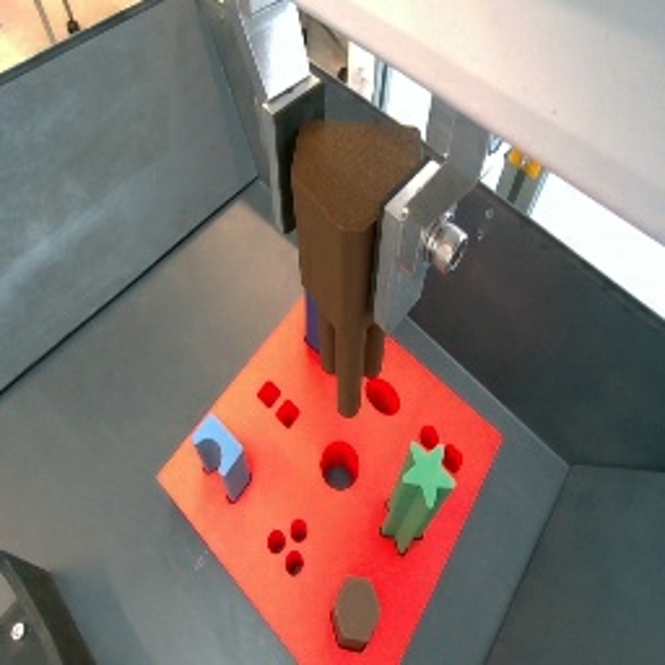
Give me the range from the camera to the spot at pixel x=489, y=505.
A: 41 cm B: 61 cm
A
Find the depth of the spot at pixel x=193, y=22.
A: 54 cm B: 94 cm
A
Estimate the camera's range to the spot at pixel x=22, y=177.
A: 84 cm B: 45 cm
B
